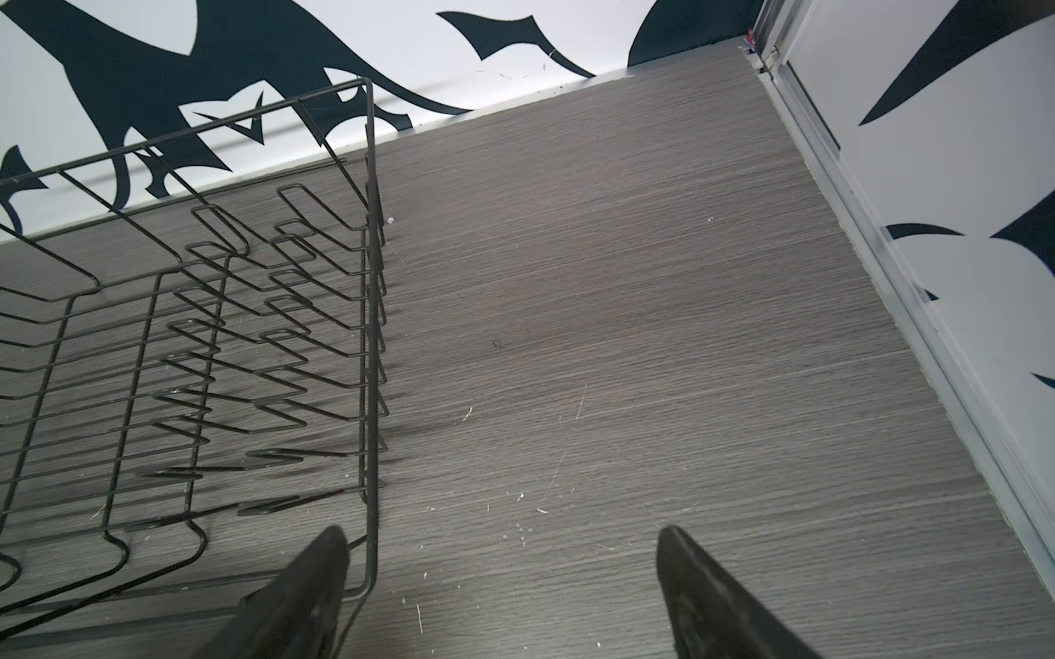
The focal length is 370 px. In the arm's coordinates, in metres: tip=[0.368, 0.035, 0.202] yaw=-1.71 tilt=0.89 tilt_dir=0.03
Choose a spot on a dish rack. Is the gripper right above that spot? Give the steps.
Dish rack: at (192, 374)
Spot straight below the gripper: (564, 518)
Error right in the image: about -0.352 m
Error up in the image: about 0.115 m
Image right, in the arm's axes = (cos(yaw), sin(yaw)) = (cos(-1.71), sin(-1.71)) = (-0.139, -0.990)
Image up, in the arm's axes = (-sin(yaw), cos(yaw)) = (0.990, -0.139)
Move = error right * image right + error up * image up = -0.352 * (-0.139, -0.990) + 0.115 * (0.990, -0.139) = (0.163, 0.332) m
Target = tip + move = (0.368, 0.035) + (0.163, 0.332) = (0.531, 0.367) m
Distance to move = sqrt(0.163^2 + 0.332^2) = 0.370 m
Lined up (within 0.02 m)? 0.370 >= 0.02, so no
